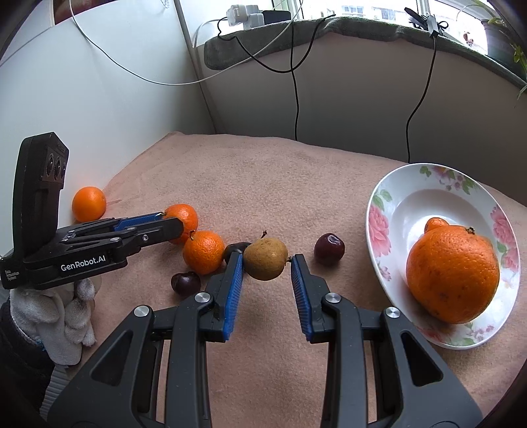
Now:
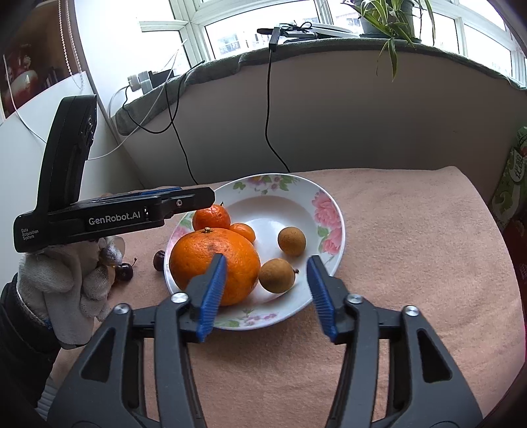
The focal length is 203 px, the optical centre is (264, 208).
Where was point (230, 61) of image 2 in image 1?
[385, 26]
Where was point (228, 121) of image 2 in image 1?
[366, 87]
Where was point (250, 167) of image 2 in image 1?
[371, 145]
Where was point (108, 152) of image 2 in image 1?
[184, 83]
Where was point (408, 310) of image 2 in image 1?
on the gripper
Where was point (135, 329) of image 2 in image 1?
on the gripper
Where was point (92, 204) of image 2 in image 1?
moved
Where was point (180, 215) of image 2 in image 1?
[329, 182]
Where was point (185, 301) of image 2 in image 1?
on the gripper
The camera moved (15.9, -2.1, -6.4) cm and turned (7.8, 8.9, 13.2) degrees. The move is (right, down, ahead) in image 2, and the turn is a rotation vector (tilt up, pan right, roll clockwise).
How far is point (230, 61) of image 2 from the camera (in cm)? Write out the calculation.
Match in image 1: (385, 26)
Lens distortion: too large to triangulate
Depth by eye ~ 30.9 cm
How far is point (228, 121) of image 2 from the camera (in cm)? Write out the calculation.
Match in image 1: (366, 87)
Lens distortion: too large to triangulate
Depth by eye ~ 39.1 cm
